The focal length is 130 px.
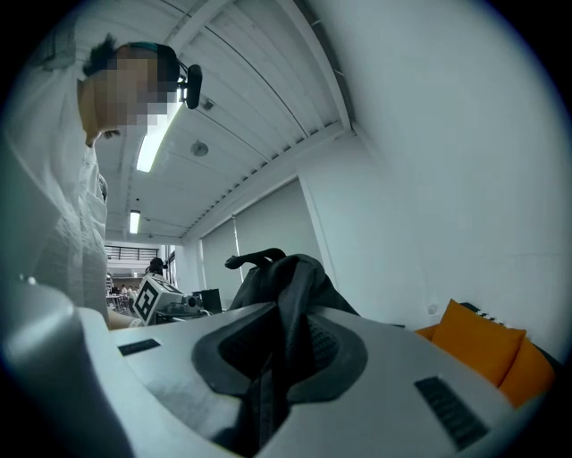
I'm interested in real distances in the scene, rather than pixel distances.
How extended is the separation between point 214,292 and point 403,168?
3076mm

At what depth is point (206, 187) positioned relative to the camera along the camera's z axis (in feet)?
6.883

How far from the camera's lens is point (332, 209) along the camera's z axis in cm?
151.9

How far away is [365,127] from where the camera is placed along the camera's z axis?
1.173 metres

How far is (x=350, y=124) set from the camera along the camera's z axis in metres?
1.420

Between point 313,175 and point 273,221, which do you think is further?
point 273,221

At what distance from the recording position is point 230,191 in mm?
2390

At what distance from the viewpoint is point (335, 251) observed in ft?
4.735

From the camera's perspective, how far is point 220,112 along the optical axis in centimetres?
106.6

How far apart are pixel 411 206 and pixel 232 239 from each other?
9.048 feet

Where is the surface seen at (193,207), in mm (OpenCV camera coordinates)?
(-1964, -467, 2501)

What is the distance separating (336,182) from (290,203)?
72.4 centimetres

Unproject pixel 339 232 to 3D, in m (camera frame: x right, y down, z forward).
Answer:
(0.586, 0.023, 1.446)

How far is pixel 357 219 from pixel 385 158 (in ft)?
2.318

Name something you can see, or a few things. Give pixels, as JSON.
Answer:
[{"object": "backpack", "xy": [295, 273]}]

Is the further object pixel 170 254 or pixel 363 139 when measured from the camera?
pixel 170 254

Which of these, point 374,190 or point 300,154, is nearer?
point 374,190

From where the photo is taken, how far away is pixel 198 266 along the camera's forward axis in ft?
9.723
